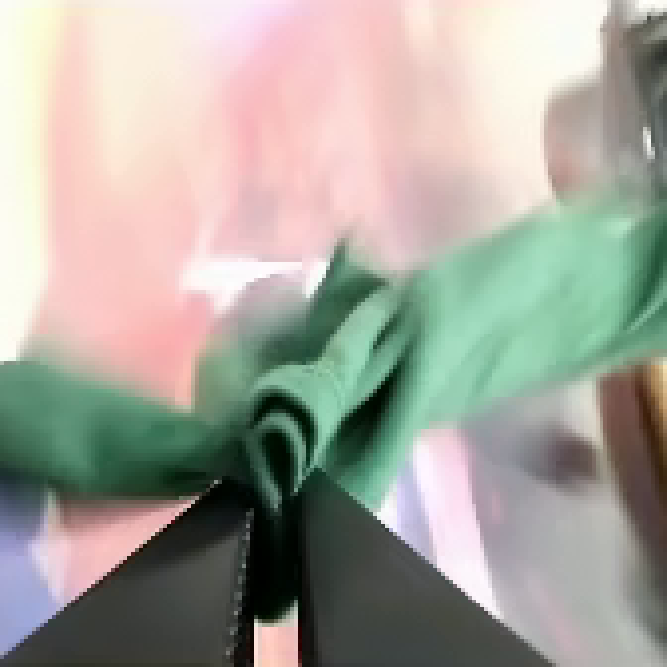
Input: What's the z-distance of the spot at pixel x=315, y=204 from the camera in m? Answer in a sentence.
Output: From where the picture was taken, the spot at pixel x=315, y=204 is about 0.606 m away.
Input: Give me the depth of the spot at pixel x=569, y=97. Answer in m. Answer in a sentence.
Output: Looking through the camera, the spot at pixel x=569, y=97 is about 1.021 m away.
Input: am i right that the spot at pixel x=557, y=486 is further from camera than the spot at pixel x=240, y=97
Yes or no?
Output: yes
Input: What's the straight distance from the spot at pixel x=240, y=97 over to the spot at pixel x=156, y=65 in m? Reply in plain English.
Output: Straight-line distance, the spot at pixel x=240, y=97 to the spot at pixel x=156, y=65: 0.065 m.
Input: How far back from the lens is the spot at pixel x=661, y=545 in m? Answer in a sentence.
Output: The z-distance from the camera to the spot at pixel x=661, y=545 is 0.976 m.
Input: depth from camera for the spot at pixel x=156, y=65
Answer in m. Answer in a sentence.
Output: The camera is separated from the spot at pixel x=156, y=65 by 0.510 m.
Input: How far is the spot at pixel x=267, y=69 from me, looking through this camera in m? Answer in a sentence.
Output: In camera coordinates, the spot at pixel x=267, y=69 has a depth of 0.586 m.
